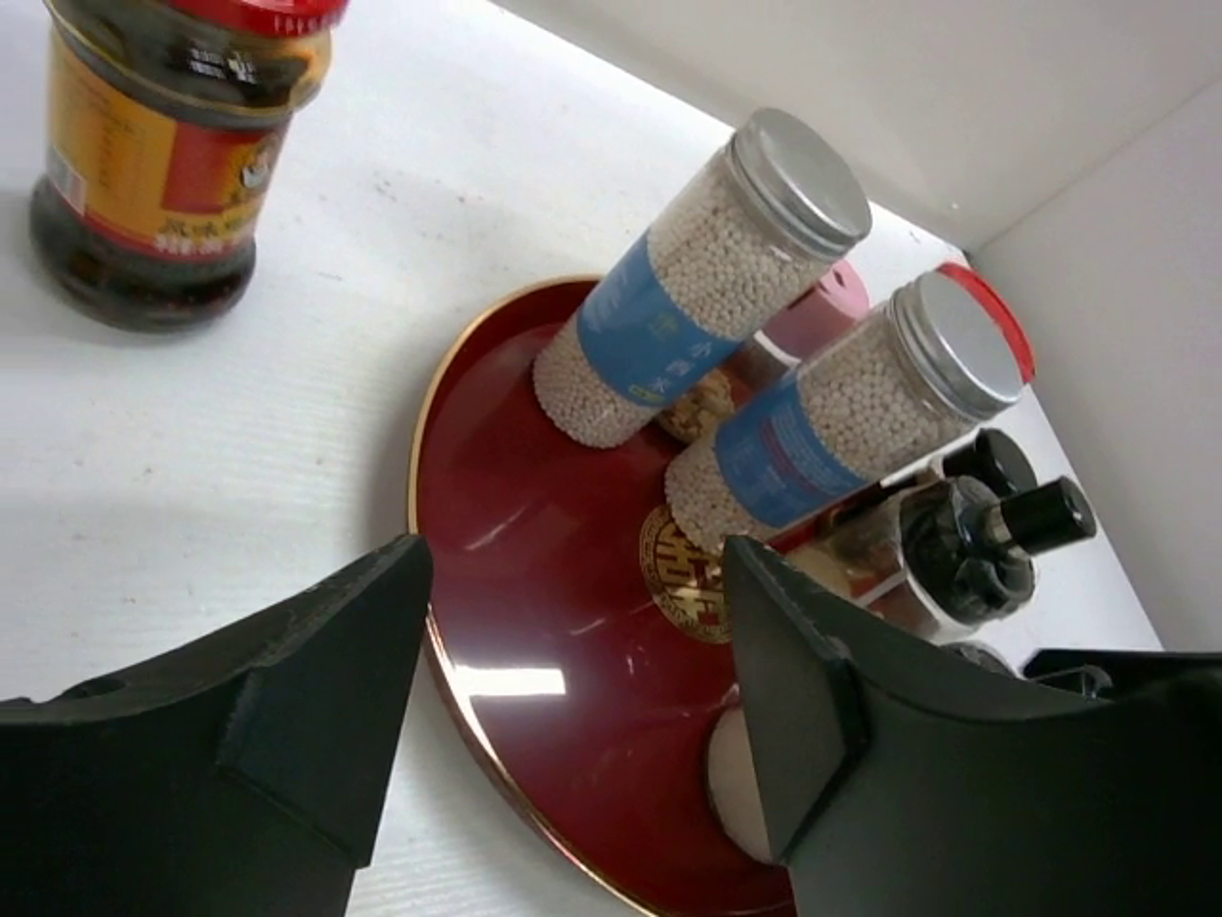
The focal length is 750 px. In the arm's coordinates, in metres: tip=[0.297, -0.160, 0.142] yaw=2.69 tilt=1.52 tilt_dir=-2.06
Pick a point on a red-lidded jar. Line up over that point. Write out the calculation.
Red-lidded jar: at (176, 94)
Where the gripper would land: (358, 717)
Error right in the image ~ -0.103 m
Error up in the image ~ 0.105 m
Image right, in the arm's axes = (cos(yaw), sin(yaw)) = (cos(2.69), sin(2.69)) = (-0.900, 0.436)
Image up, in the arm's axes = (-sin(yaw), cos(yaw)) = (-0.436, -0.900)
Move = error right * image right + error up * image up = -0.103 * (-0.900, 0.436) + 0.105 * (-0.436, -0.900) = (0.047, -0.139) m
Goal = tip + move = (0.297, -0.160) + (0.047, -0.139) = (0.344, -0.299) m
Length of the move = sqrt(0.047**2 + (-0.139)**2) = 0.147 m
Lined up before moving (within 0.02 m)? 0.147 >= 0.02, so no
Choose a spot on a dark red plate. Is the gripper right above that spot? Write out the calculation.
Dark red plate: at (579, 631)
Where the gripper would land: (358, 717)
Error right in the image ~ 0.080 m
Error up in the image ~ 0.048 m
Image right, in the arm's axes = (cos(yaw), sin(yaw)) = (cos(2.69), sin(2.69)) = (-0.900, 0.436)
Image up, in the arm's axes = (-sin(yaw), cos(yaw)) = (-0.436, -0.900)
Move = error right * image right + error up * image up = 0.080 * (-0.900, 0.436) + 0.048 * (-0.436, -0.900) = (-0.093, -0.008) m
Goal = tip + move = (0.297, -0.160) + (-0.093, -0.008) = (0.204, -0.168) m
Length of the move = sqrt((-0.093)**2 + (-0.008)**2) = 0.093 m
Lined up (within 0.02 m)? 0.093 >= 0.02, so no
